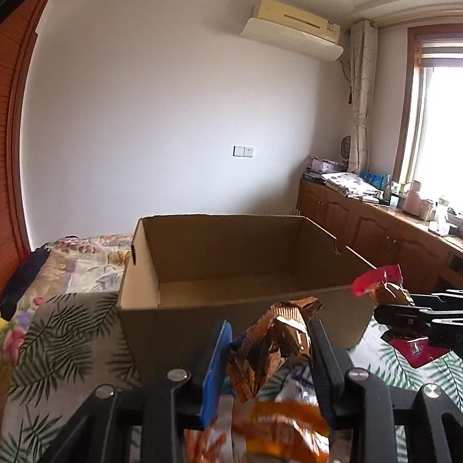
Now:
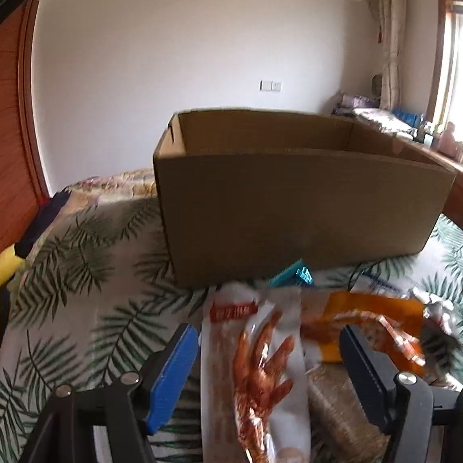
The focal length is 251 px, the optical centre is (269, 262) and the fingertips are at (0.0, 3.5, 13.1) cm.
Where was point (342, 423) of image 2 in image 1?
out of view
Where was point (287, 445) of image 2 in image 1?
out of view
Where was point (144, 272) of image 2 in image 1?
[117, 370]
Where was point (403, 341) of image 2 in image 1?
[311, 438]
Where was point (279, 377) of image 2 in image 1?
[214, 460]
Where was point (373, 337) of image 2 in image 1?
[287, 436]
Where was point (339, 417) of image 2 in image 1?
out of view
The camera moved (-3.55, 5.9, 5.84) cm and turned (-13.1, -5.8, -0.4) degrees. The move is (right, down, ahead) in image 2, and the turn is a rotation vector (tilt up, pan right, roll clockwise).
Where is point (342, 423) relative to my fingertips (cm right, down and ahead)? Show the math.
In image 1: out of view, so can't triangulate
Depth by eye ≈ 11.9 cm
Right of the camera ≈ 4.2 cm
Down from the camera ≈ 9.3 cm
Offset = (right, down, depth) - fingertips = (4.2, 9.3, 11.9) - (0.0, 3.5, 13.1) = (4.2, 5.8, -1.2) cm
Between the fingers? no
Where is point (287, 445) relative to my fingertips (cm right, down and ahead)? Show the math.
In image 1: out of view, so can't triangulate
Depth by eye ≈ 11.3 cm
Right of the camera ≈ 1.0 cm
Down from the camera ≈ 10.3 cm
Offset = (right, down, depth) - fingertips = (1.0, 10.3, 11.3) - (0.0, 3.5, 13.1) = (1.0, 6.8, -1.8) cm
Between the fingers? no
